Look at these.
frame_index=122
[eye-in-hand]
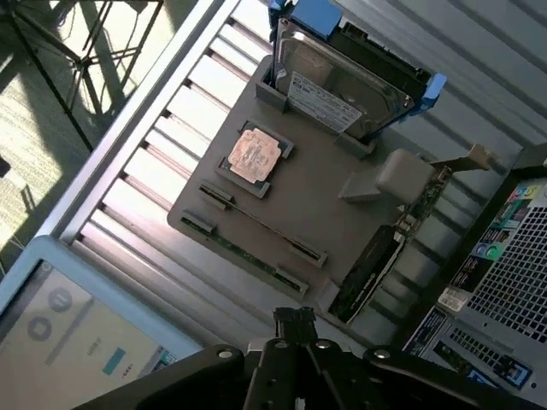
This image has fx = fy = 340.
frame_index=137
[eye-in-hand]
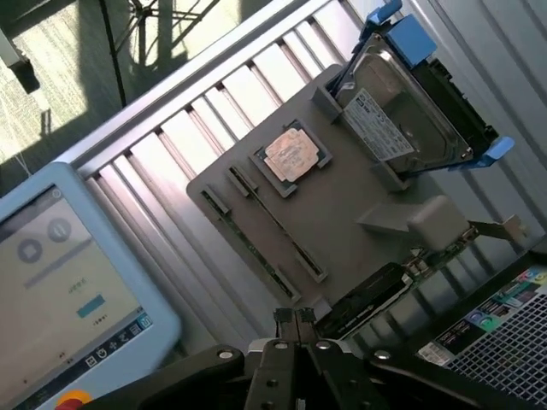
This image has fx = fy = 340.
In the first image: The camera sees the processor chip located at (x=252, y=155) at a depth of 0.334 meters.
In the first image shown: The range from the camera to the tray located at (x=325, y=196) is 0.349 meters.
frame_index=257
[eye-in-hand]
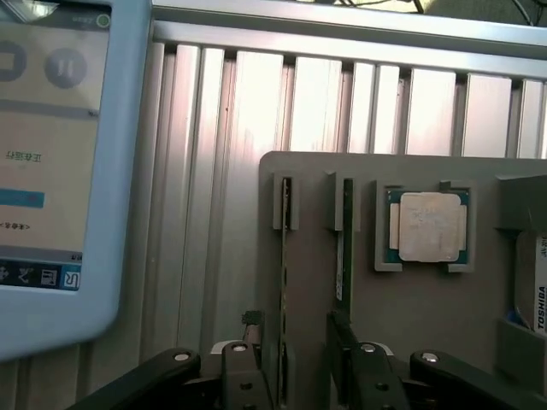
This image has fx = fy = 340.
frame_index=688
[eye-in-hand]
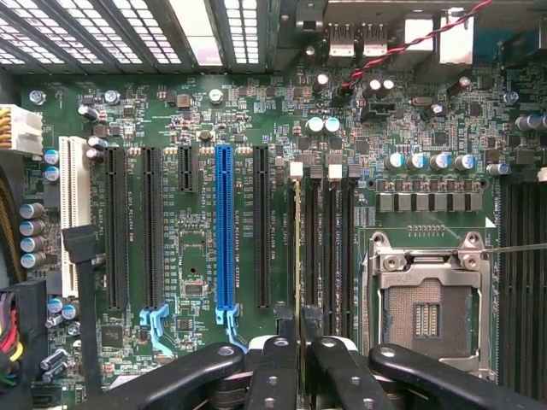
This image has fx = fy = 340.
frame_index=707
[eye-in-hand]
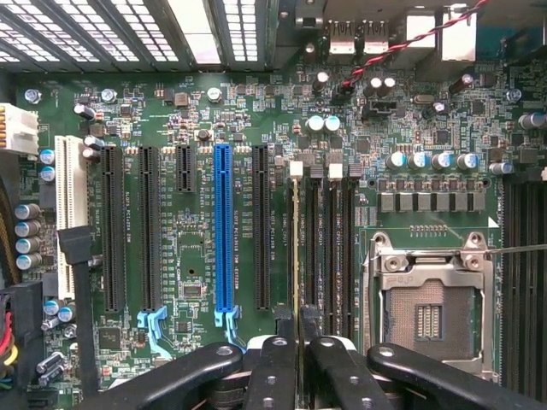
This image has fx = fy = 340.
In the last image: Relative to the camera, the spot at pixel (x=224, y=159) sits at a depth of 0.180 meters.
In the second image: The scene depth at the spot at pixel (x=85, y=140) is 0.347 meters.
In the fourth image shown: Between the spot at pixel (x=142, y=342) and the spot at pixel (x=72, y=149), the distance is 0.113 meters.
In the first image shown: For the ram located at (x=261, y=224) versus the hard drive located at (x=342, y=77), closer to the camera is the hard drive.
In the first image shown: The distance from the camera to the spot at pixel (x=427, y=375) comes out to 0.087 meters.
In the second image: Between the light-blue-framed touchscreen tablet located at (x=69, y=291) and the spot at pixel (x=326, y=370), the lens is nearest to the spot at pixel (x=326, y=370).
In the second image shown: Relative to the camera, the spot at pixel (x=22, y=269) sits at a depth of 0.316 meters.
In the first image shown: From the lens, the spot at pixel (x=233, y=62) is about 0.353 meters away.
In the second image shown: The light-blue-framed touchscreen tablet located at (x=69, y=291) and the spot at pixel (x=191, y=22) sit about 1.101 meters from each other.
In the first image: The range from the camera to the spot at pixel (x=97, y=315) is 0.319 meters.
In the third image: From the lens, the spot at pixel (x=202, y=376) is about 0.097 meters away.
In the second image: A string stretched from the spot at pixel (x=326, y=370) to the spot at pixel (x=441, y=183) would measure 0.322 meters.
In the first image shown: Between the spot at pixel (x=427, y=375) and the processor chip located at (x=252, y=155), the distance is 0.273 meters.
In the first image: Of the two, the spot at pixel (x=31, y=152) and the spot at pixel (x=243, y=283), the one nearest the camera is the spot at pixel (x=243, y=283).
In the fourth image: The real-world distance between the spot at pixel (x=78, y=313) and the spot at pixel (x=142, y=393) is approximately 0.135 meters.
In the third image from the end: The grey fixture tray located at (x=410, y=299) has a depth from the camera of 0.220 meters.
